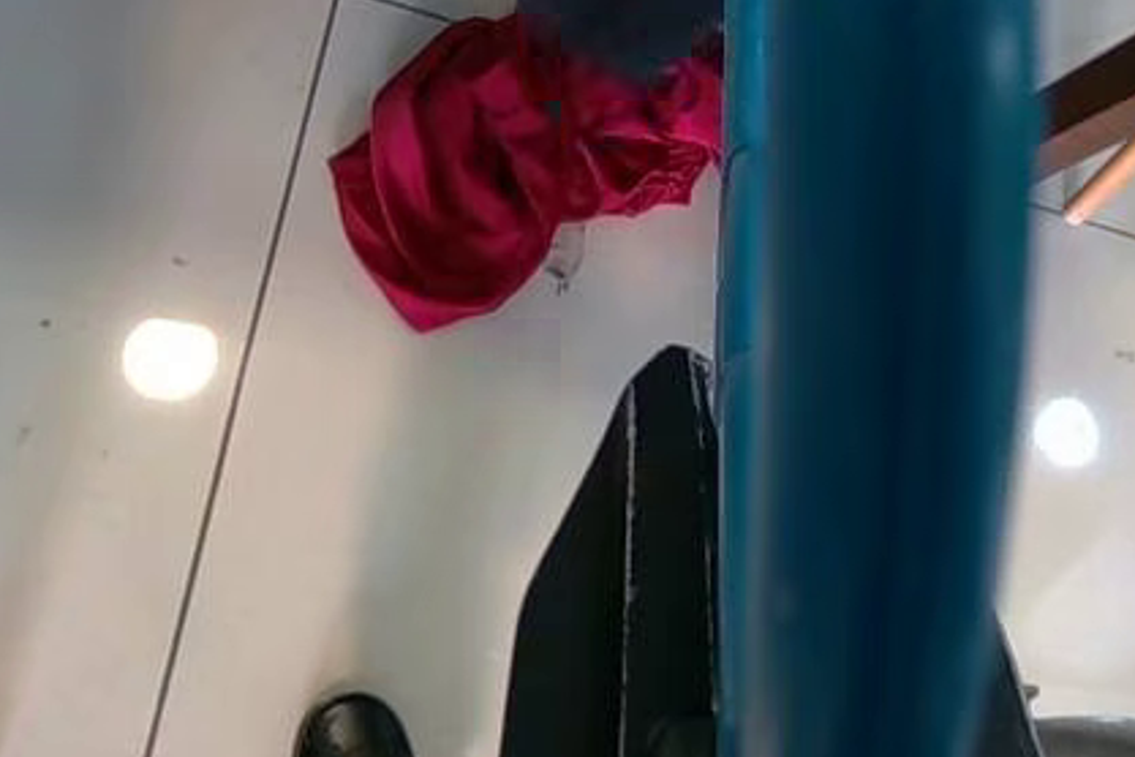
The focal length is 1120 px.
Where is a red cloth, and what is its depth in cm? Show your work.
Pixel: (499, 137)
Endpoints: (463, 23), (570, 218)
Span in pixels = √((570 − 463)² + (218 − 23)²) = 222 px
Physical span ≈ 16.2 cm
Depth = focal length × physical span ÷ span in pixels = 1120 × 16.2 ÷ 222 = 81.7 cm
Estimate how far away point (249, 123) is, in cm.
74.1
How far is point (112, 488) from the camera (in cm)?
64.7
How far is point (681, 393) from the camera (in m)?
0.09
